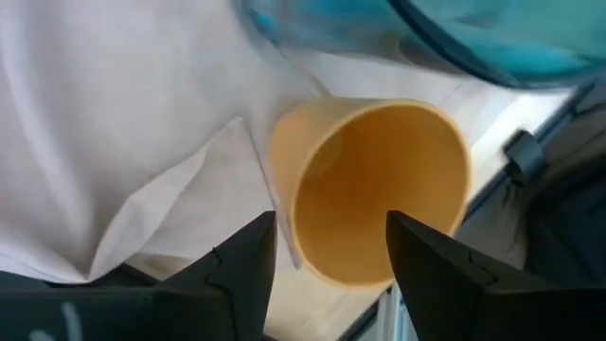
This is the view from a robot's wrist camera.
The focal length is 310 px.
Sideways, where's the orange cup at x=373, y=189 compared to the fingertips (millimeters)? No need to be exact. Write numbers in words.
Twenty-eight millimetres to the right

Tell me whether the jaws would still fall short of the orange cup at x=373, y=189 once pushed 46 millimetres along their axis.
Yes

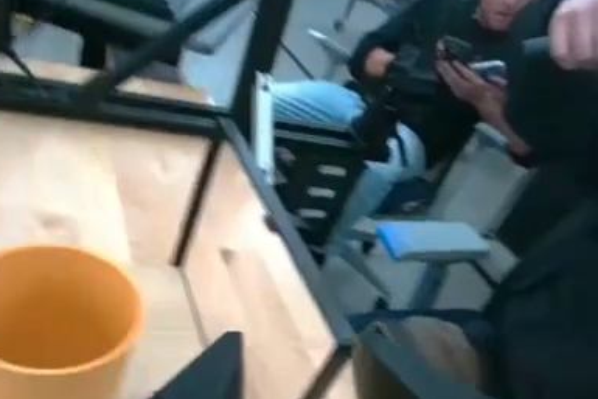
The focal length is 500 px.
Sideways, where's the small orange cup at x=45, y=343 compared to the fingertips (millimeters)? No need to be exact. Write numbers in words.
One hundred twenty-one millimetres to the left

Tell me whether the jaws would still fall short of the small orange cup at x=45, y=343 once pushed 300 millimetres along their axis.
No

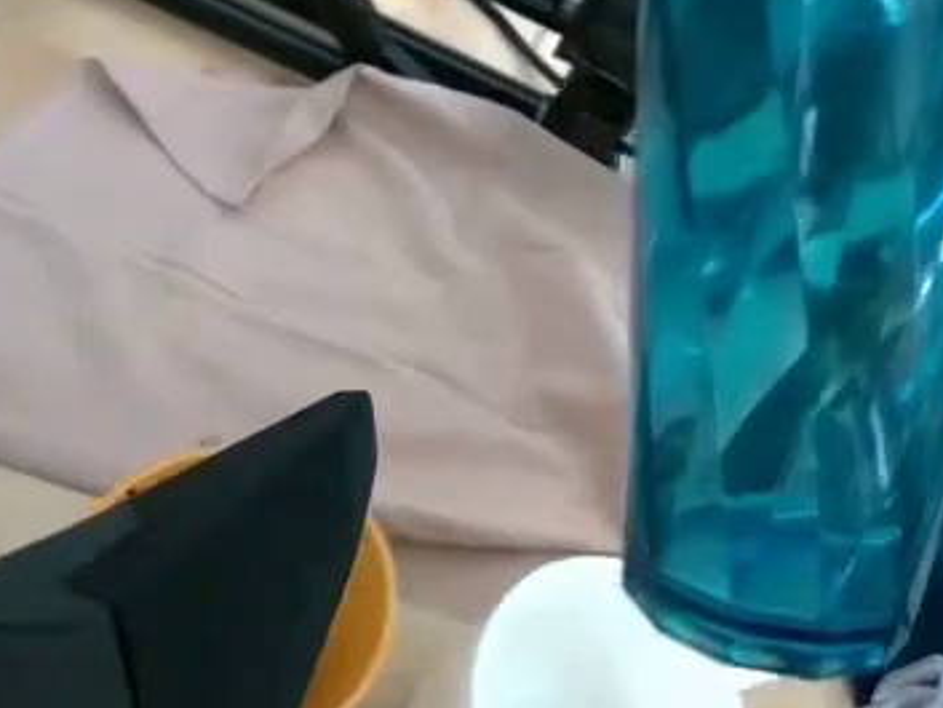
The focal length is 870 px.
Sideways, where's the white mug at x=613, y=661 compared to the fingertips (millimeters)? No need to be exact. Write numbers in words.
Three millimetres to the left

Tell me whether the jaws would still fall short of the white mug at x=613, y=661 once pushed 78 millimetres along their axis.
Yes

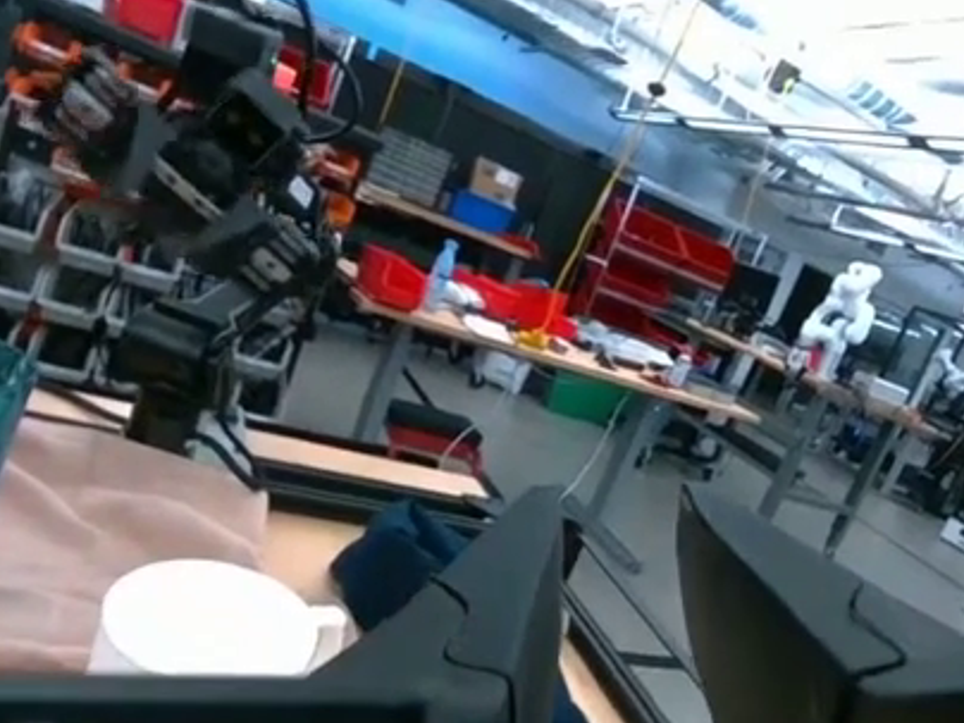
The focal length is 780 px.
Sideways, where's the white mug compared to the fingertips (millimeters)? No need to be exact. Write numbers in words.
One hundred forty-eight millimetres to the left

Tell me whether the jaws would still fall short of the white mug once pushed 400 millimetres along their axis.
No

